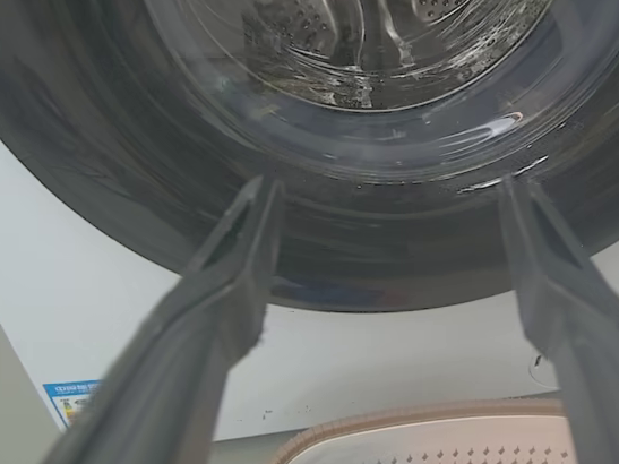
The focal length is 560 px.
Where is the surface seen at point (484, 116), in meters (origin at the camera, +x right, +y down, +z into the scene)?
(0.127, -0.083, 0.385)

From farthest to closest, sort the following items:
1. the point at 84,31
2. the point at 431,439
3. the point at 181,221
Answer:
1. the point at 431,439
2. the point at 181,221
3. the point at 84,31

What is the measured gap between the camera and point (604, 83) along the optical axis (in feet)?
1.08

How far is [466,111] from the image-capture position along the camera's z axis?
38.8cm

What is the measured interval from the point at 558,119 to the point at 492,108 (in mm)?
48

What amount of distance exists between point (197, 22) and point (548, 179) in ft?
0.82

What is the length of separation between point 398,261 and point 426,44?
0.16 meters

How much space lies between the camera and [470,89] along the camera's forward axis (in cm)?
38.6

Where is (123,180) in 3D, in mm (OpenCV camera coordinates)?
(-108, -31, 348)

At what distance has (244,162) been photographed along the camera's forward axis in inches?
14.54

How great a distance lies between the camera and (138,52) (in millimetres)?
325

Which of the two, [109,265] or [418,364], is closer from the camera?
[109,265]

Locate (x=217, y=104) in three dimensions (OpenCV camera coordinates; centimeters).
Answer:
(-5.8, -8.2, 36.2)

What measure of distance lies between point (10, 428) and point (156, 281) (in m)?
0.35

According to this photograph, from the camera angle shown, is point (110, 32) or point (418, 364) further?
point (418, 364)

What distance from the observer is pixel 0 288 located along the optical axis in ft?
1.44

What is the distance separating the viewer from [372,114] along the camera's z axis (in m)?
0.40

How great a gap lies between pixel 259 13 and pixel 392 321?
274 millimetres

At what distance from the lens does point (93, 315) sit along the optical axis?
18.13 inches

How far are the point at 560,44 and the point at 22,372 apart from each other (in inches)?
26.92

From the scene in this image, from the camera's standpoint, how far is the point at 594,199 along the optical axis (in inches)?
13.95

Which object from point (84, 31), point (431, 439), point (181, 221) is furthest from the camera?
point (431, 439)

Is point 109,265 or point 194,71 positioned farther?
point 109,265
